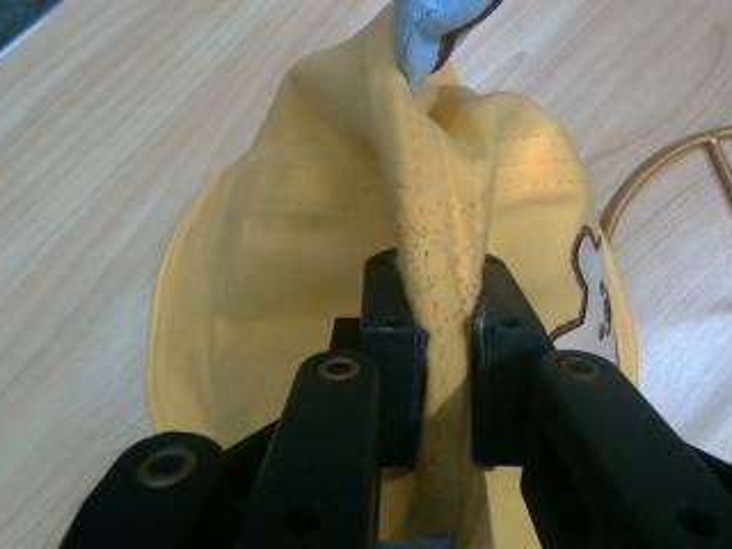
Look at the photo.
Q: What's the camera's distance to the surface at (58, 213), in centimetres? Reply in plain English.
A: Its depth is about 24.3 cm.
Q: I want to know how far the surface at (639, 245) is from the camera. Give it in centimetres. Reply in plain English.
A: Somewhere near 21.6 cm.
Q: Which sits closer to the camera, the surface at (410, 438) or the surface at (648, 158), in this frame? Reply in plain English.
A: The surface at (410, 438), I think.
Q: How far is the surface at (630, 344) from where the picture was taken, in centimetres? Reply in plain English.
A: About 20.6 cm from the camera.
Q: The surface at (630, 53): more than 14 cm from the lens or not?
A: Yep.
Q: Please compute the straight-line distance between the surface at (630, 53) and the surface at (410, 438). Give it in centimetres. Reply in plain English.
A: About 23.3 cm, straight-line.
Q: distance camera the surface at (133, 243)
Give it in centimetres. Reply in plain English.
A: 23.7 cm or so.
